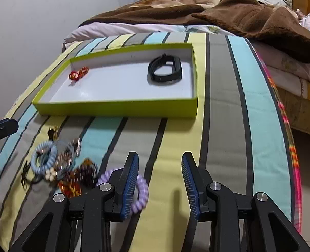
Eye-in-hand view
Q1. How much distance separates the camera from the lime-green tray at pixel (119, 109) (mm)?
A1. 194 millimetres.

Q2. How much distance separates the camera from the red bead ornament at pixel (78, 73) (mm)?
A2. 287 millimetres.

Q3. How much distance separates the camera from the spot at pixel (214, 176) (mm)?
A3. 141 millimetres.

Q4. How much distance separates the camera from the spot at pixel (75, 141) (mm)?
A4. 188 millimetres.

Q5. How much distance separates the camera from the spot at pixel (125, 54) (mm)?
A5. 288 millimetres.

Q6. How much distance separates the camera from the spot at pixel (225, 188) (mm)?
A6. 74 millimetres.

